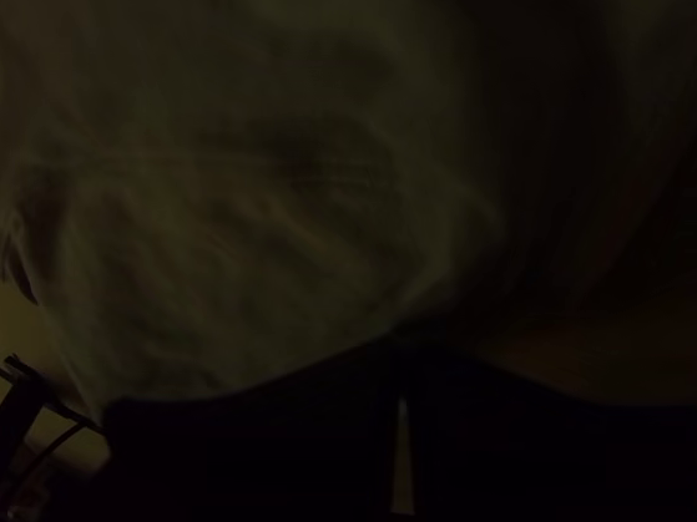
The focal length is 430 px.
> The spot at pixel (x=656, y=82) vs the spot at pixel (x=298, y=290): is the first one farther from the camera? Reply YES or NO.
NO
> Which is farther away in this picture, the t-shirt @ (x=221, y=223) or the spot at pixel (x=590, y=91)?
That's the t-shirt @ (x=221, y=223).
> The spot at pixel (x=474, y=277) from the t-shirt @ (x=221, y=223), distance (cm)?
My estimate is 5.4 cm.
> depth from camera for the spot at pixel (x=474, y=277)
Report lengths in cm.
It's about 8.2 cm away.
